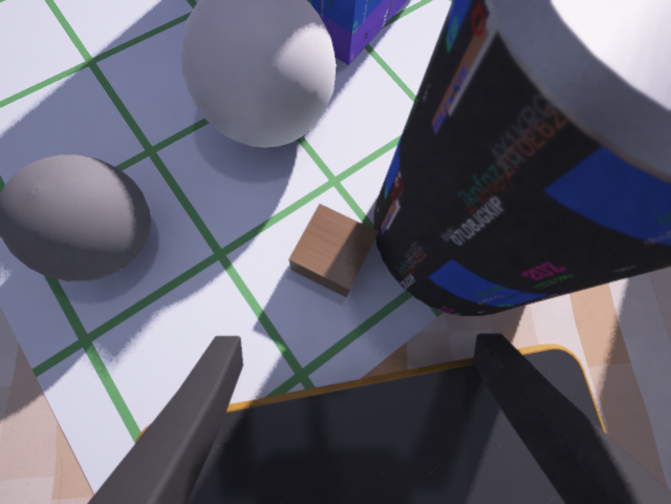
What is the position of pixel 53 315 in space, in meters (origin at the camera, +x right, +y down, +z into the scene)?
(-0.105, 0.024, 0.137)

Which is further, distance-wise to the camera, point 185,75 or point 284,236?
point 284,236

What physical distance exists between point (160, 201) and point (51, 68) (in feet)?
0.284

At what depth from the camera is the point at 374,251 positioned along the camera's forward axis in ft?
0.495

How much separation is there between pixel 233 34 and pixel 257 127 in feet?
0.093

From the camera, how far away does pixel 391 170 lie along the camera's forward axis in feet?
0.376

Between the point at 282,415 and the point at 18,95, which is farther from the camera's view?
the point at 18,95

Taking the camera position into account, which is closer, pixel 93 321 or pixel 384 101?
pixel 93 321

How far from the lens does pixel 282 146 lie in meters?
0.163

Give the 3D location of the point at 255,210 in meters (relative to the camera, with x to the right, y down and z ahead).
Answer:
(-0.034, -0.017, 0.153)

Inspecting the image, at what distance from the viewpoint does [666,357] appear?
5.70 inches

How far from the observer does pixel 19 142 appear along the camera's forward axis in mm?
156

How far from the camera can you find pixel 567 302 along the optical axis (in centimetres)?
14.9

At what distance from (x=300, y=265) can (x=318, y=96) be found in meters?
0.060

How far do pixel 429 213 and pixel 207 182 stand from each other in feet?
0.339

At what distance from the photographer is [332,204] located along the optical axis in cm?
15.6

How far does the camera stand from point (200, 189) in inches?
6.08
